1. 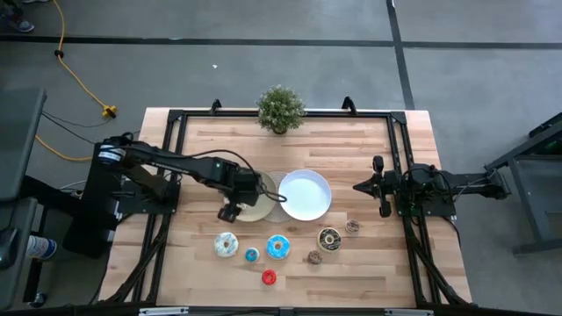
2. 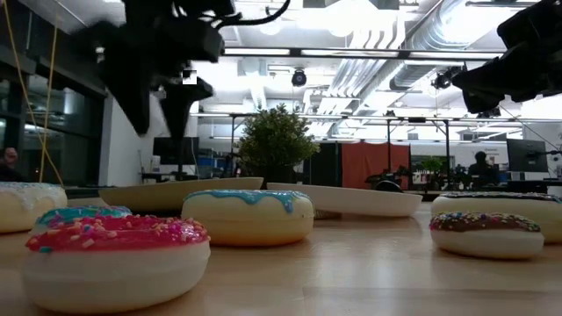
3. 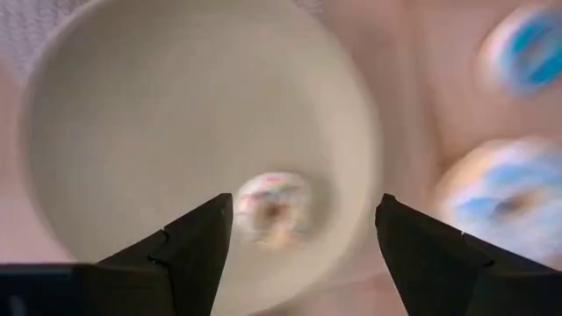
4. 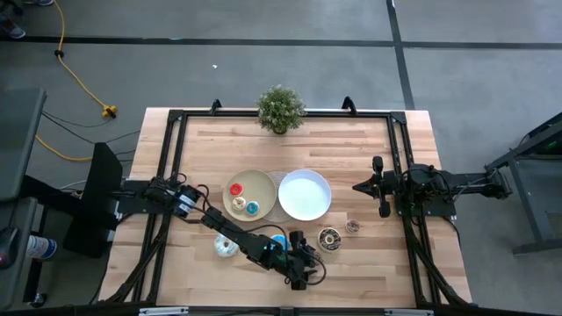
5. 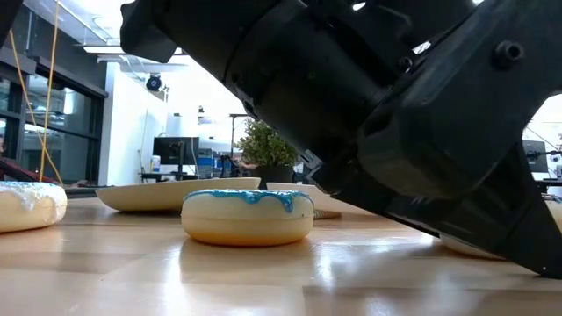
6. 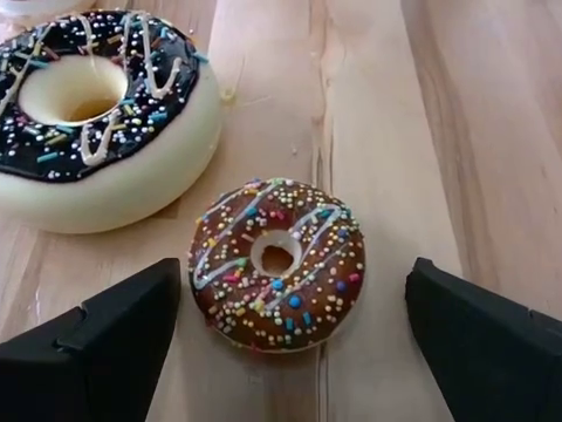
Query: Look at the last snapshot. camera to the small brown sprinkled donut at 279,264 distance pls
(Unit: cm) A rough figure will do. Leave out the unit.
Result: 10
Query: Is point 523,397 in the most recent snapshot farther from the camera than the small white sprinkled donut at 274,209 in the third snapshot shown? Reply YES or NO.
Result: NO
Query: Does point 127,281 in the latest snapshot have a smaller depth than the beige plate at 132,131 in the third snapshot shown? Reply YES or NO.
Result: YES
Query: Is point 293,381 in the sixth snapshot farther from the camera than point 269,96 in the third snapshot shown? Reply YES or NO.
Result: NO
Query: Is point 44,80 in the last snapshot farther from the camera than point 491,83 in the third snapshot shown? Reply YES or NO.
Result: NO
